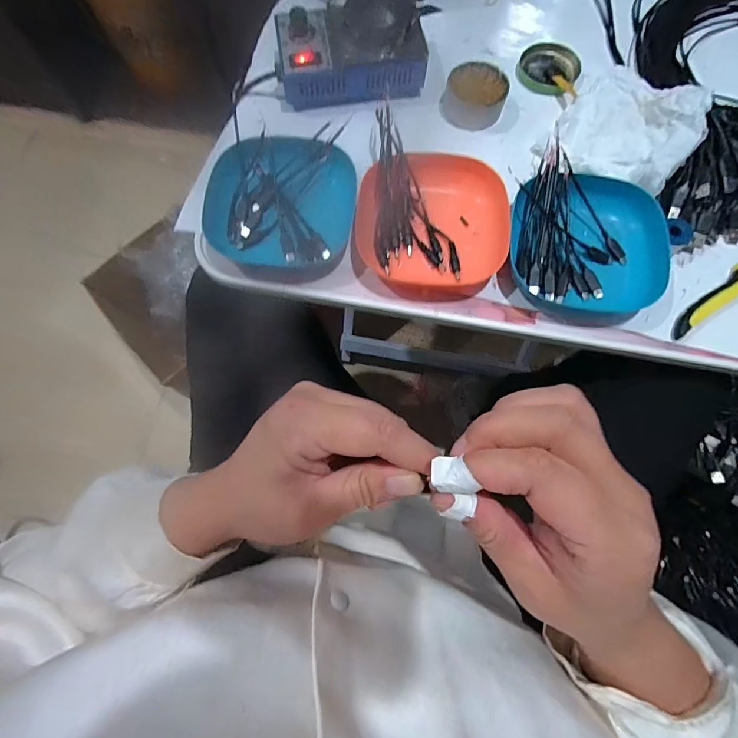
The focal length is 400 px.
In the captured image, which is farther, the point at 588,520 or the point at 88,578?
the point at 88,578

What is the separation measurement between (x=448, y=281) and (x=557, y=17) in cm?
38.6

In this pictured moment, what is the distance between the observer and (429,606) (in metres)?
0.23

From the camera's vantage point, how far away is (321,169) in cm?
39.3

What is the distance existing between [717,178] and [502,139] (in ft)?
0.67

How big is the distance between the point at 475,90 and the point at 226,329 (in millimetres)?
427

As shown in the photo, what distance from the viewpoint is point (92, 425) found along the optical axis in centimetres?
140.5

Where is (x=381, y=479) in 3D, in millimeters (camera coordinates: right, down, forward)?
(6, 52, 187)

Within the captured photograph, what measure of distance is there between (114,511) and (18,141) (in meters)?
1.44

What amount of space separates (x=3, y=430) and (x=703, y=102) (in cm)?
165.6

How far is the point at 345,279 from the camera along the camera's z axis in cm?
38.0

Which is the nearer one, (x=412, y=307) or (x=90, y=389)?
(x=412, y=307)

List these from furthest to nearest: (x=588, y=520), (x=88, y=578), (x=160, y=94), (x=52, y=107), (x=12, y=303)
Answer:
1. (x=12, y=303)
2. (x=160, y=94)
3. (x=52, y=107)
4. (x=88, y=578)
5. (x=588, y=520)

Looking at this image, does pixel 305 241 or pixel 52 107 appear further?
pixel 52 107

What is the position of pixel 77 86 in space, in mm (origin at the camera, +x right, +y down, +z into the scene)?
(-769, -744, 1056)

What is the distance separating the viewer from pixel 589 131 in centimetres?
41.9

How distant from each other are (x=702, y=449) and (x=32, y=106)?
1.64m

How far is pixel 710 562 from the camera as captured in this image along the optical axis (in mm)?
534

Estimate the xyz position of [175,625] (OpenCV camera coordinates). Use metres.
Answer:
(-0.092, 0.122, 0.191)

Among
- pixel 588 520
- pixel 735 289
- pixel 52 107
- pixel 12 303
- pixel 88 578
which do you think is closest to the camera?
pixel 588 520

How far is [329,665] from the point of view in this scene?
0.18 m

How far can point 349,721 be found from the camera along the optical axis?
0.17 meters

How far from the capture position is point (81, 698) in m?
0.16
